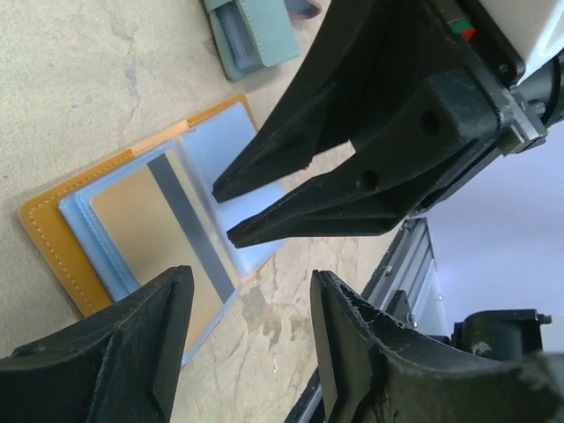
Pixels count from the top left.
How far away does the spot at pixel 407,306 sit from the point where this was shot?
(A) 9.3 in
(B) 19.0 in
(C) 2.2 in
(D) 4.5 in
B
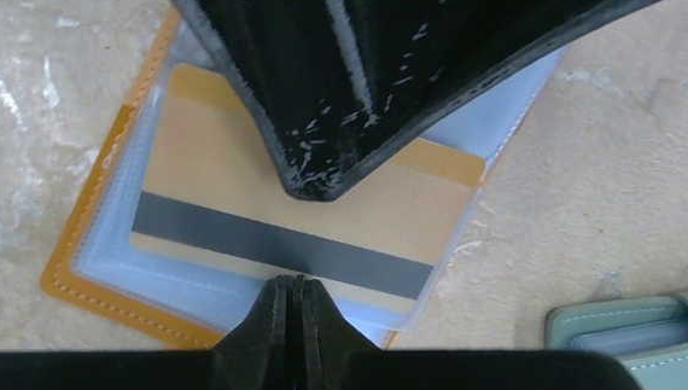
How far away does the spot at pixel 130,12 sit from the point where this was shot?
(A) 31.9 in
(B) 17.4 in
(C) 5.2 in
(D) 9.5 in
C
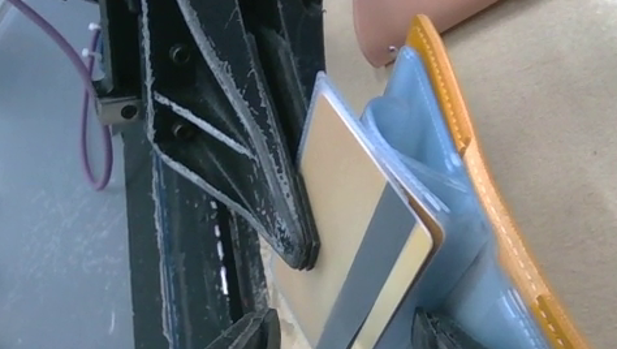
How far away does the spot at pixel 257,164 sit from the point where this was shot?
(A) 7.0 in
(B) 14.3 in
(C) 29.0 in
A
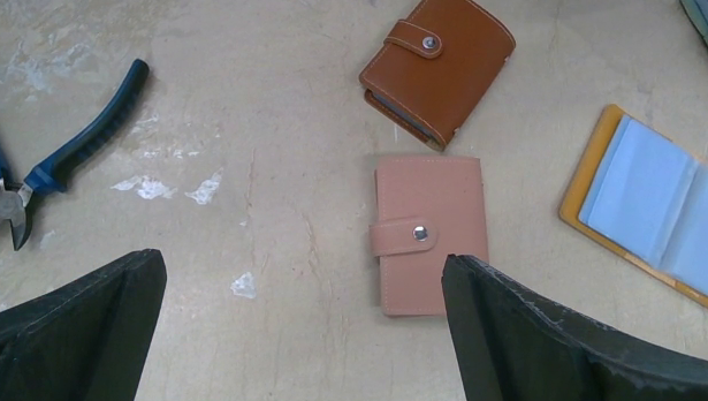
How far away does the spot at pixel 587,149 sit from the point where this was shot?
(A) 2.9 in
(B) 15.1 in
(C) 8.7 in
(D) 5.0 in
B
